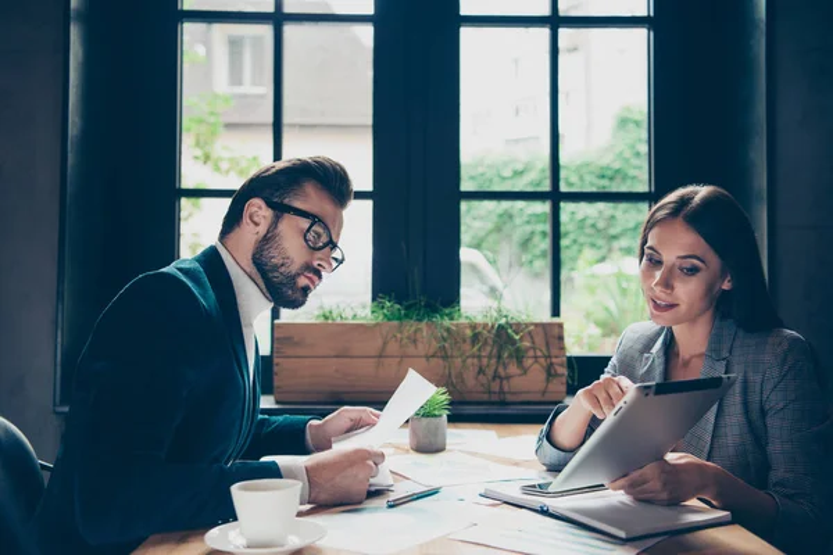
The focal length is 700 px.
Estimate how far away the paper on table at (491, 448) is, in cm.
184.6
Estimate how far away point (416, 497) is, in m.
1.35
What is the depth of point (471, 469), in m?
1.59
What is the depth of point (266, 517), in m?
1.02
